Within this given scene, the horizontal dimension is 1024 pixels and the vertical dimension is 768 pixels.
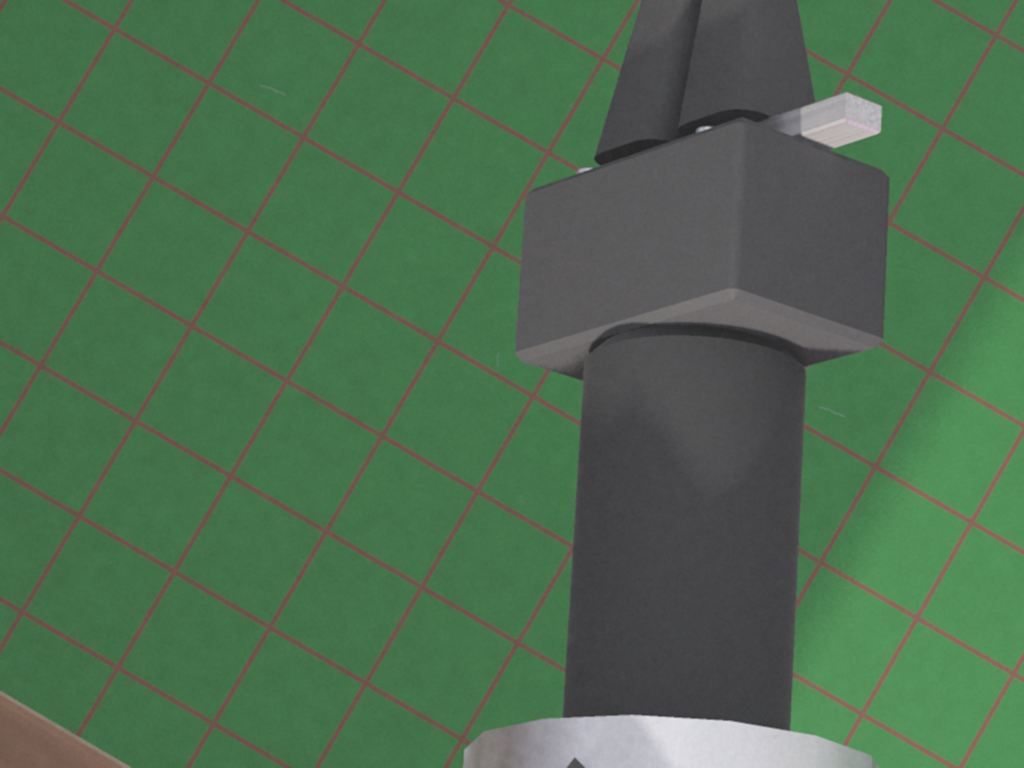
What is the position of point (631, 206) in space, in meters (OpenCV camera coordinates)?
(0.022, -0.033, 0.770)

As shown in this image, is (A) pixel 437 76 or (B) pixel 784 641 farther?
(A) pixel 437 76

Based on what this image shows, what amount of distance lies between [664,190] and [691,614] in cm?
8.1

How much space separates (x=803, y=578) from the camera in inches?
79.57

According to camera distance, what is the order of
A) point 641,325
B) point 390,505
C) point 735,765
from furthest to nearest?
point 390,505
point 641,325
point 735,765

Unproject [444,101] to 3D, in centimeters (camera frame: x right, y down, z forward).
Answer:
(-3.4, -14.1, 204.4)

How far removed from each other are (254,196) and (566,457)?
7.95 inches

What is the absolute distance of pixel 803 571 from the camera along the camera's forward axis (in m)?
2.02

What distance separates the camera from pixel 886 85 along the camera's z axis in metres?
2.05

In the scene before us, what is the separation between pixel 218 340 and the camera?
2032 mm

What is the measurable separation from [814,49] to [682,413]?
131.4cm

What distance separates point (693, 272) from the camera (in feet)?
2.46

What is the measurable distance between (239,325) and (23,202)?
0.406 feet

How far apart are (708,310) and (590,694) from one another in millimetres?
73

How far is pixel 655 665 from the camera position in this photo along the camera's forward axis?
2.419ft

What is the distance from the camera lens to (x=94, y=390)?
202.9cm

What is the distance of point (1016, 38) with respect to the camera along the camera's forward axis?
2.05 meters

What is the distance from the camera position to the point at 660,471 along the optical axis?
748 millimetres

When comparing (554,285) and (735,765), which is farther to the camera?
(554,285)

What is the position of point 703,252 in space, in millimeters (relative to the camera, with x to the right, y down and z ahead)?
(35, -24, 750)

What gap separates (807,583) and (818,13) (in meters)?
0.28

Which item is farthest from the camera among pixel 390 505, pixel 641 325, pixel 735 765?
pixel 390 505

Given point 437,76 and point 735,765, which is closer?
point 735,765
